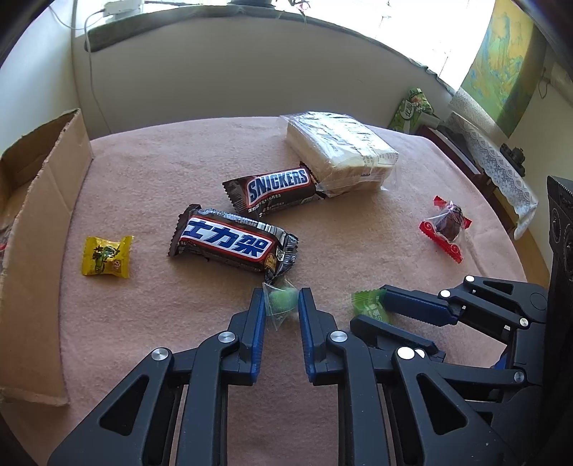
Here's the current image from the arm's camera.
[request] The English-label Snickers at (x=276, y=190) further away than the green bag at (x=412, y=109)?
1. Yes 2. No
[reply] 2. No
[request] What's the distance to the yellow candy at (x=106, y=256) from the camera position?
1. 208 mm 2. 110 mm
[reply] 2. 110 mm
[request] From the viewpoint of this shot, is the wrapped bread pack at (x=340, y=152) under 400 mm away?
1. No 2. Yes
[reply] 2. Yes
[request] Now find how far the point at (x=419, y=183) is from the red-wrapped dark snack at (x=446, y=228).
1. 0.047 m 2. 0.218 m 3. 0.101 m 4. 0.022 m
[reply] 3. 0.101 m
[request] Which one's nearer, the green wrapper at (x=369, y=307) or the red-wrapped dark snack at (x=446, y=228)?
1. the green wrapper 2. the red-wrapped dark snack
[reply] 1. the green wrapper
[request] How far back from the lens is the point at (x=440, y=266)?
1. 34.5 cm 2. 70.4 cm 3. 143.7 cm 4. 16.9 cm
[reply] 4. 16.9 cm
